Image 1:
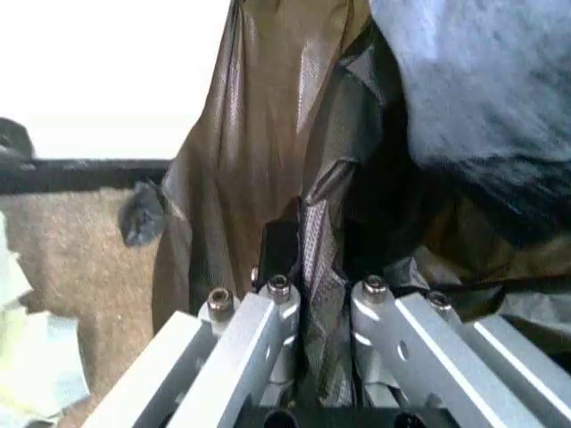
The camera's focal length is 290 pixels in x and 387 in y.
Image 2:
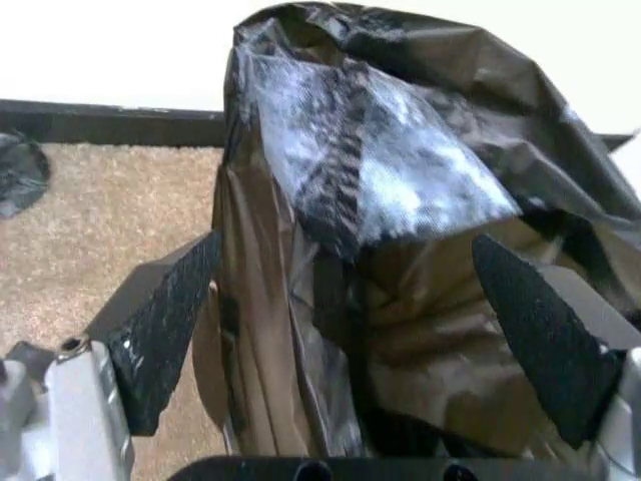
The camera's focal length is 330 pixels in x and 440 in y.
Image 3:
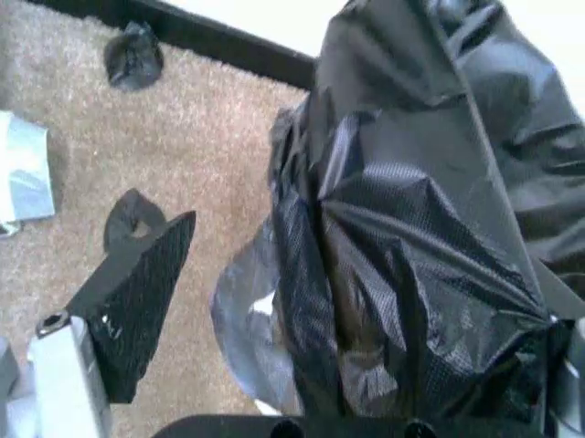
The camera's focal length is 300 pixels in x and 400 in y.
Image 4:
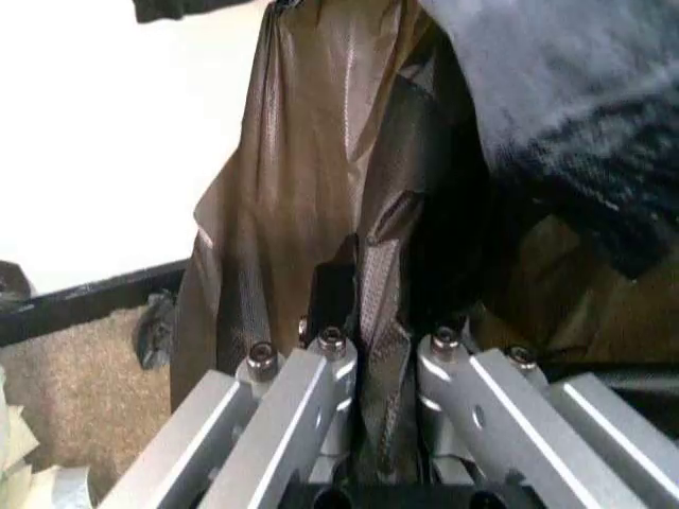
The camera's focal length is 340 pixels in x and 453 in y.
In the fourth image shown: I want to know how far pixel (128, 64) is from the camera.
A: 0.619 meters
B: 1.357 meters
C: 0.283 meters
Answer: C
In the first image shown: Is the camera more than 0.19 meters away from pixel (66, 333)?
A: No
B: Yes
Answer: B
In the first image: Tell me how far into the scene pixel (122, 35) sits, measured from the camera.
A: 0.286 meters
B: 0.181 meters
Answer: A
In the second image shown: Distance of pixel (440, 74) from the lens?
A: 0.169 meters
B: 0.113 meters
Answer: A
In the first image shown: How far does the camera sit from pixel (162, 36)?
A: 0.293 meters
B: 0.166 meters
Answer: A
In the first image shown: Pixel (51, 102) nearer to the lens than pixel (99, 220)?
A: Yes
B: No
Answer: A
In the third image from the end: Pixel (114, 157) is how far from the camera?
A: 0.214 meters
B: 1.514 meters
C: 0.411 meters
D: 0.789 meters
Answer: C
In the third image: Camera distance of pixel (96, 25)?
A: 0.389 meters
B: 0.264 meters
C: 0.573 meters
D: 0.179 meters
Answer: A
